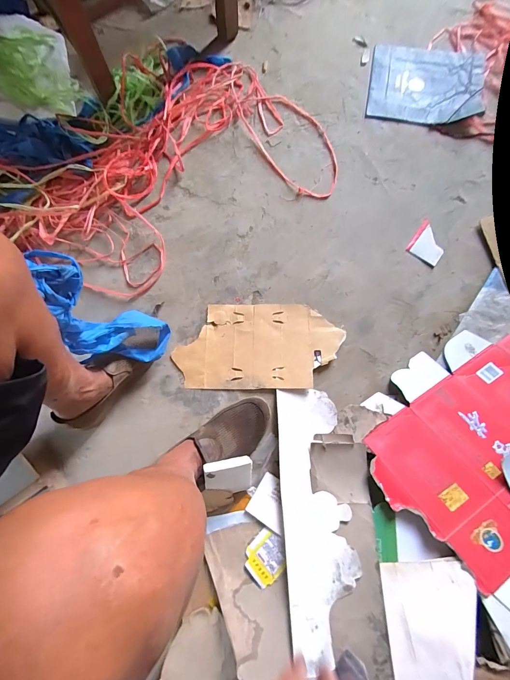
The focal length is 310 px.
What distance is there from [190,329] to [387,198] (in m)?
0.598

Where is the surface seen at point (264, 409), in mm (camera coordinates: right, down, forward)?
(20, 140, 621)

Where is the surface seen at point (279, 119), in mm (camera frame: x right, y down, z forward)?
(66, -599, 836)

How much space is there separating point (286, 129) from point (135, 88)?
0.456 m

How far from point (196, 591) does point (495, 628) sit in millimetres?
476

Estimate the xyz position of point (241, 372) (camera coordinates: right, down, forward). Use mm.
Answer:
(-29, 71, 668)

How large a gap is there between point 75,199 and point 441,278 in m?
0.925

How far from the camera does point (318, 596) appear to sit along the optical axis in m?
0.510

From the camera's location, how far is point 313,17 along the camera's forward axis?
94.9cm

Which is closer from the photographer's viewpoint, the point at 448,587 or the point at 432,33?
the point at 448,587

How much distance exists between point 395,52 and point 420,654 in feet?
4.593

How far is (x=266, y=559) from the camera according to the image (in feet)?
1.817

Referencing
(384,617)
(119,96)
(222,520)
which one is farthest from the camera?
(119,96)

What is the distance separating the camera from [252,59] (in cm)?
92.8

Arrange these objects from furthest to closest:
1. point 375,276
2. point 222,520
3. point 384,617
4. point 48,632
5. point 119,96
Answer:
1. point 119,96
2. point 375,276
3. point 222,520
4. point 384,617
5. point 48,632

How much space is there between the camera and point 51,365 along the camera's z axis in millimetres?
357

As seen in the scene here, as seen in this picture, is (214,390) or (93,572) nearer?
(93,572)

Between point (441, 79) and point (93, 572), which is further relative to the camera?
point (441, 79)

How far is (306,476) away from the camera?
60.8 cm

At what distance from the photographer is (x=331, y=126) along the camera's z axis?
0.839 metres

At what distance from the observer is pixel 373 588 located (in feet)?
1.620

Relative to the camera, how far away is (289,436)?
0.635 meters

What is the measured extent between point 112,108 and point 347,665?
4.182 ft
